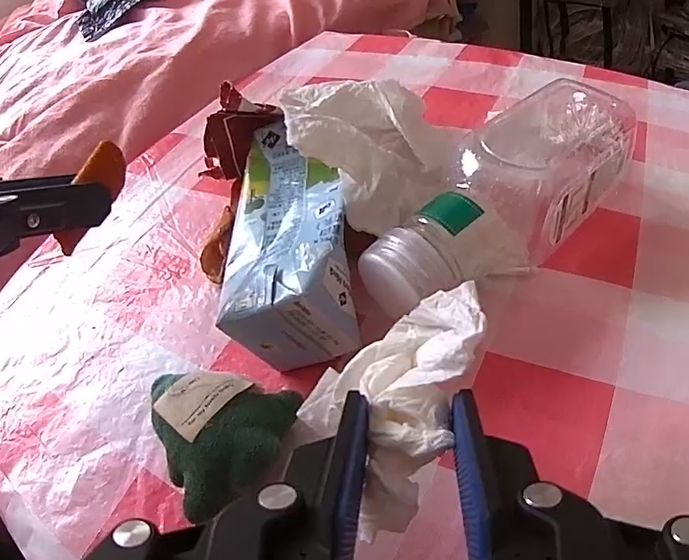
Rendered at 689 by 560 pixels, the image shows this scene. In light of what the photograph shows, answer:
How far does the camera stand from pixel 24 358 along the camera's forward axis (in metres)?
0.240

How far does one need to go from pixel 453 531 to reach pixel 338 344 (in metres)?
0.083

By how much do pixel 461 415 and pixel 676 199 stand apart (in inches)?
8.42

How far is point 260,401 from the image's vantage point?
0.171m

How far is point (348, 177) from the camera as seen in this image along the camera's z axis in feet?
0.627

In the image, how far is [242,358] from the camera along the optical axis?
21.4cm

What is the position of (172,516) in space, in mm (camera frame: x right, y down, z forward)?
(-72, 92, 166)

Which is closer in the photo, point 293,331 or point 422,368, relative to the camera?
point 422,368

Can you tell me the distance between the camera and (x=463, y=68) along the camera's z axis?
14.32 inches

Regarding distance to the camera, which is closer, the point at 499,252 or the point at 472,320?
the point at 472,320

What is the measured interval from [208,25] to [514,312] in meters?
0.440

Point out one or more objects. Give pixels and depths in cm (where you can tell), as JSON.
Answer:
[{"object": "orange peel", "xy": [99, 162], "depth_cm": 17.6}, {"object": "crumpled white tissue", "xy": [418, 368], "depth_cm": 12.0}, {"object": "larger tissue", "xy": [364, 127], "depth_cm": 21.5}, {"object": "clear plastic bottle", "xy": [527, 189]}, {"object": "paper tag", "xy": [200, 401], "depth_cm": 17.1}]

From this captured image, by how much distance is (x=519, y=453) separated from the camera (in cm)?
8.9

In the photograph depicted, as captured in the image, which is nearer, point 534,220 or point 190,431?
point 190,431

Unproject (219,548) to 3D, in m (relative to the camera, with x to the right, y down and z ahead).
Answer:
(-0.021, 0.041, 0.064)

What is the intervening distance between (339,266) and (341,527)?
0.377 feet

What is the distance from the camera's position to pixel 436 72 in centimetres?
36.5

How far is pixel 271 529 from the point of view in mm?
71
